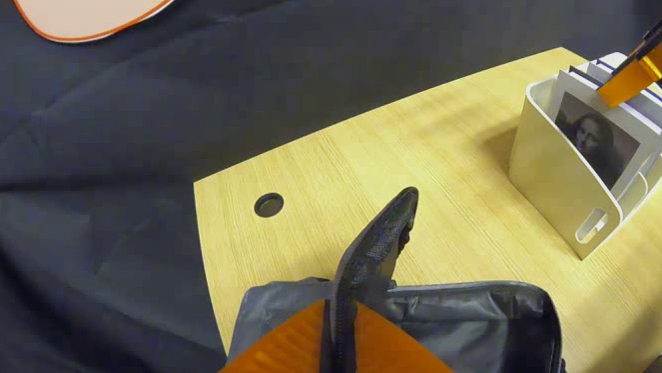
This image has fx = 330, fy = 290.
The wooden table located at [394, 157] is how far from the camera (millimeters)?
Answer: 604mm, roughly.
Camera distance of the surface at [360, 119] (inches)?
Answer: Around 27.3in.
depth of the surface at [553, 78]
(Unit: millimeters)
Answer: The camera is 393mm from the surface at [553, 78].
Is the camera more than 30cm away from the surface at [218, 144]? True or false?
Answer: true
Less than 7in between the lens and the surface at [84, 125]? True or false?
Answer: false
